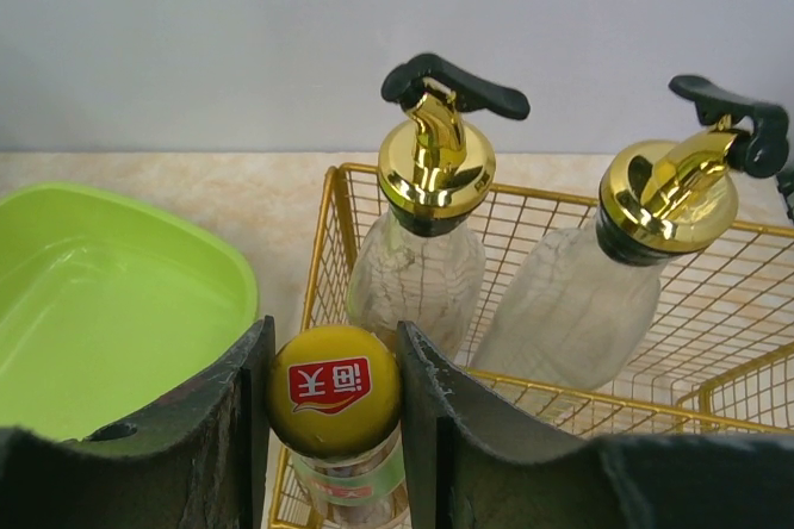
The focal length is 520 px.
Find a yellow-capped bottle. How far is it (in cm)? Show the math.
Location: (332, 377)
Edge pixels: (277, 434), (397, 426)
Apparent size = sqrt((397 - 277)^2 + (434 - 426)^2) = 120 px
Actual size: about 2.7 cm
Distance from the camera = focal length * actual size / apparent size = 520 * 2.7 / 120 = 11.7 cm
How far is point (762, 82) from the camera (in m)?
0.424
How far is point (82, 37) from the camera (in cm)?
44.1
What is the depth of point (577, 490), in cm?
3.9
